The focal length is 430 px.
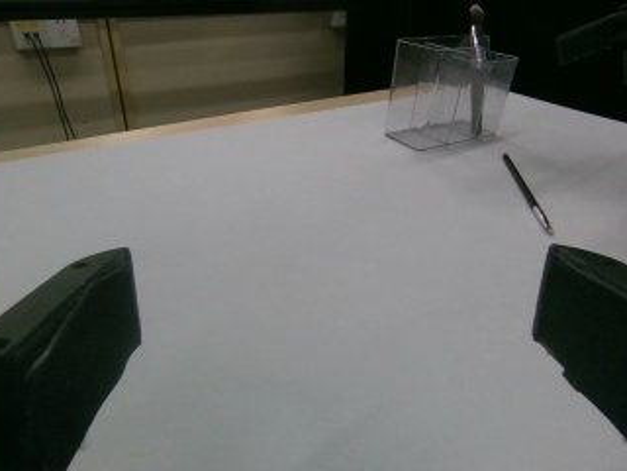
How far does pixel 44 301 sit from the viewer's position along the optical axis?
66 mm

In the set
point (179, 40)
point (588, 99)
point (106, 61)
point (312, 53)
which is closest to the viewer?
point (588, 99)

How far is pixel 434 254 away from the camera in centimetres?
29.8

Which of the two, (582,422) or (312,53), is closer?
(582,422)

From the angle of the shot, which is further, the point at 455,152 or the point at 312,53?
the point at 312,53

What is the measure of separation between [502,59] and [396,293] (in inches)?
13.43

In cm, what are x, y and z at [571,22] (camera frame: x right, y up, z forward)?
(52.1, 43.1, 88.1)

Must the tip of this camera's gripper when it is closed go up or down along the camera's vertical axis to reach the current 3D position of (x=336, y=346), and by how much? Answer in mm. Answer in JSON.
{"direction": "down", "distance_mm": 50}

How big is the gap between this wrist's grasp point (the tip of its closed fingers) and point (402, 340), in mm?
133

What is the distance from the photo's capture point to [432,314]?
0.247 meters

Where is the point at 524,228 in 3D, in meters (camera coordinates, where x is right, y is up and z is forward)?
(0.161, 0.005, 0.333)

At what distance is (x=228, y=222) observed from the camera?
314mm

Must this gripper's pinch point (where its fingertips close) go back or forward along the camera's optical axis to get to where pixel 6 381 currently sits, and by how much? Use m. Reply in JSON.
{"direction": "back", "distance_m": 0.061}

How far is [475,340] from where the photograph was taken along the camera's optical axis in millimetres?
232

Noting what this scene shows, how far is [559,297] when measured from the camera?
8.7cm

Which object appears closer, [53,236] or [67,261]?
[67,261]

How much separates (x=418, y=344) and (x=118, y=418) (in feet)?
0.490

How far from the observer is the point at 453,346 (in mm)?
228

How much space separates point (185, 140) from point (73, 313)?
0.396 m

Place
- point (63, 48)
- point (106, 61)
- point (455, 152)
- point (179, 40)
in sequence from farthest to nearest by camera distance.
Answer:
point (179, 40) > point (106, 61) > point (63, 48) > point (455, 152)

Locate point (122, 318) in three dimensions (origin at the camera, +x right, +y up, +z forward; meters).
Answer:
(-0.037, -0.016, 0.081)

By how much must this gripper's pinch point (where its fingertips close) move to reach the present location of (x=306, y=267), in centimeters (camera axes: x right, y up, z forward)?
(-0.9, -1.3, 16.1)

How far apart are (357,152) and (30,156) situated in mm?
349

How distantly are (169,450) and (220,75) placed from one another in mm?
1591

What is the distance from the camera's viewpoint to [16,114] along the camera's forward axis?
3.988 feet

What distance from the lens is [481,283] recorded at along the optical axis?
0.274 metres

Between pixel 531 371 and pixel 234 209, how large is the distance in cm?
22.4
